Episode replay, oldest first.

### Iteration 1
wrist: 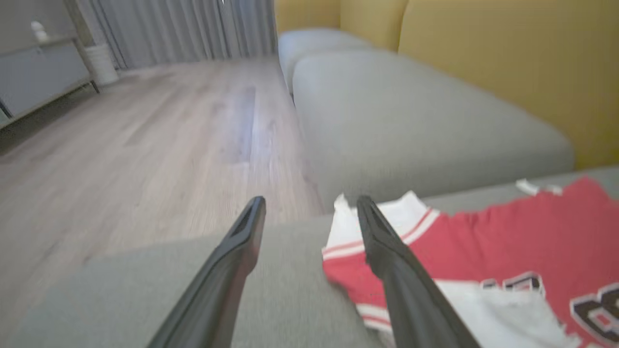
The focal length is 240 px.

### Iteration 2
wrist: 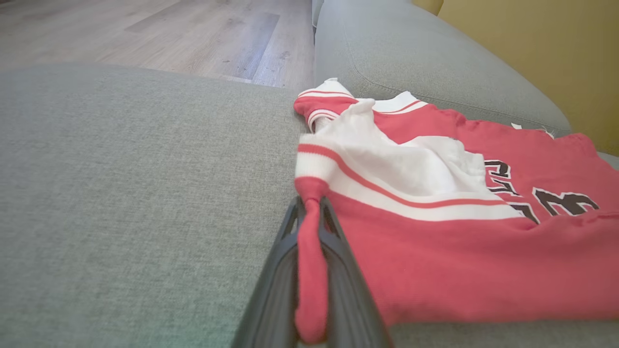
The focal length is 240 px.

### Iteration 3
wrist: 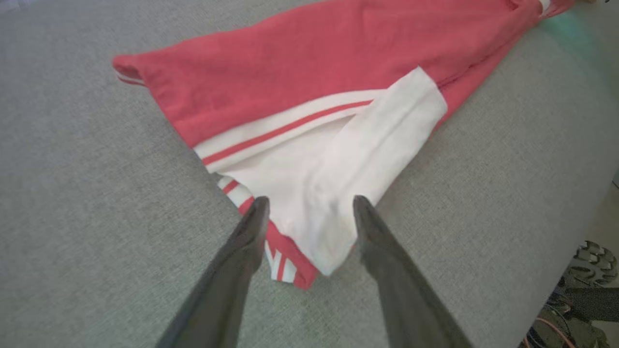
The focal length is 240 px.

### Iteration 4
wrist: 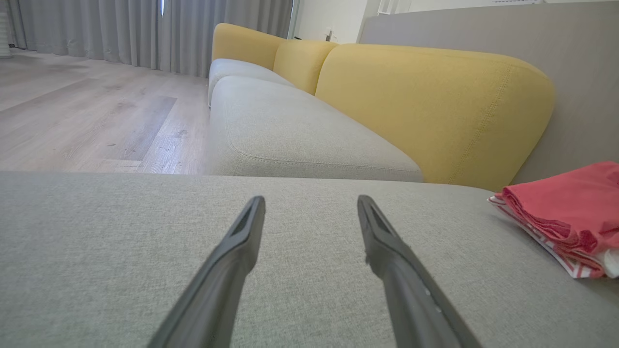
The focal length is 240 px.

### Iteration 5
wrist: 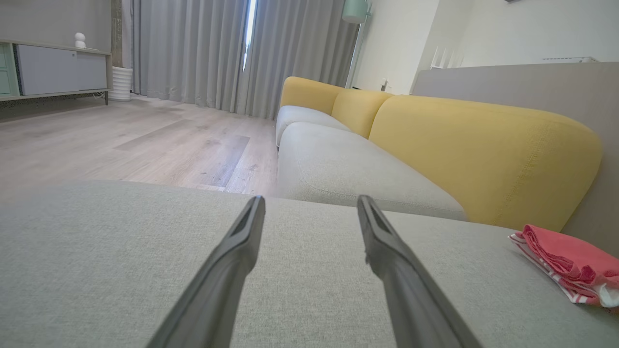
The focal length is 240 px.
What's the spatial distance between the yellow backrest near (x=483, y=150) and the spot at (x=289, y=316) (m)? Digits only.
0.85
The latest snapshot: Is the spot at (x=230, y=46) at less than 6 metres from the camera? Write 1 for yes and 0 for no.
1
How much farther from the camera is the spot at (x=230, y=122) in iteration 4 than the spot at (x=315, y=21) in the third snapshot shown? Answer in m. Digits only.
0.46
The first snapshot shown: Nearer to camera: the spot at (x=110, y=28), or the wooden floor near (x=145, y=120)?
wooden floor near (x=145, y=120)
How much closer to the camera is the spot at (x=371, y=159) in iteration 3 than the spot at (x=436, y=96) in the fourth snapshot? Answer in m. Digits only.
0.56
